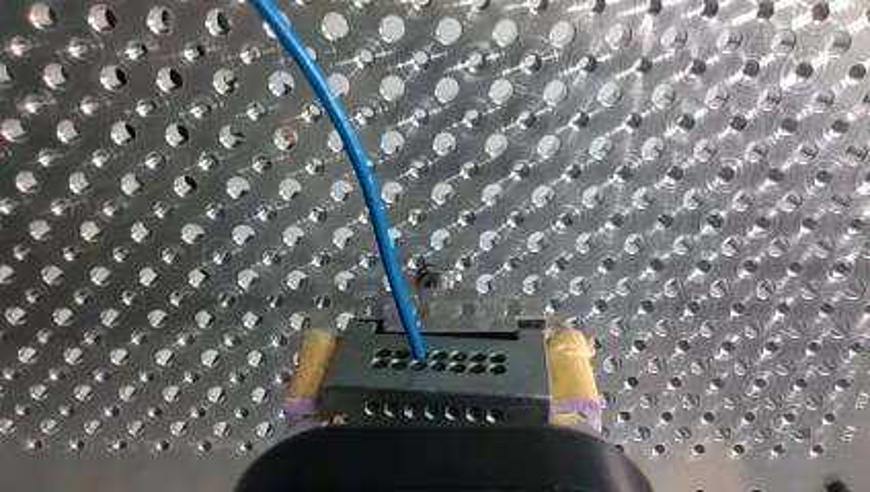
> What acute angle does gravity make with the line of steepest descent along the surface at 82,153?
~90 degrees.
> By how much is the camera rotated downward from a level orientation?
~66 degrees.
